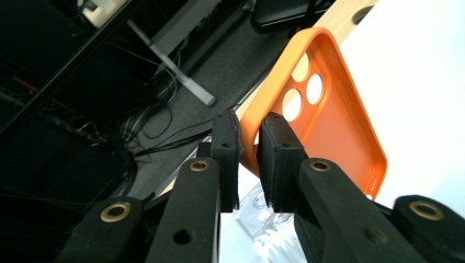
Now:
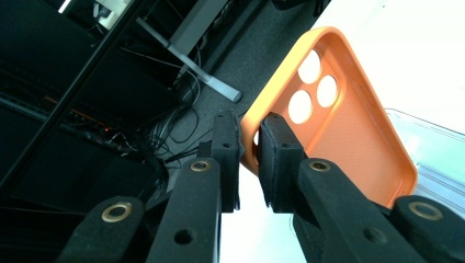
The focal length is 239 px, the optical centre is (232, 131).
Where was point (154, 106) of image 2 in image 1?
[128, 100]
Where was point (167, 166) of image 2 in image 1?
[136, 159]
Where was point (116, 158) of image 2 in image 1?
[87, 148]
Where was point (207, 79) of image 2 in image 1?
[185, 80]
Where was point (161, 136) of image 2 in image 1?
[133, 130]
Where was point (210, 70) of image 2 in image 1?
[188, 72]
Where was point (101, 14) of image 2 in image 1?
[86, 6]
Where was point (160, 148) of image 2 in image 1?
[131, 141]
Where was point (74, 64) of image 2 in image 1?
[50, 49]
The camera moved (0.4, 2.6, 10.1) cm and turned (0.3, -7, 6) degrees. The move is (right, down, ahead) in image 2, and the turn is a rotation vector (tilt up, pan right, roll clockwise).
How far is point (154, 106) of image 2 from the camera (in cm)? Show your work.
In image 1: (128, 100)
Lens distortion: small
Without the rotation = (128, 100) rotated by (-0.3, 7, -6) degrees = (159, 112)
Disparity in y = 112 - 106 = 6 px, too small to triangulate
Depth: about 170.8 cm
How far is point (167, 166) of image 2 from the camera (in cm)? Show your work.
In image 1: (136, 159)
Lens distortion: small
Without the rotation = (136, 159) rotated by (-0.3, 7, -6) degrees = (172, 167)
Disparity in x = 172 - 167 = 5 px, too small to triangulate
Depth: about 156.1 cm
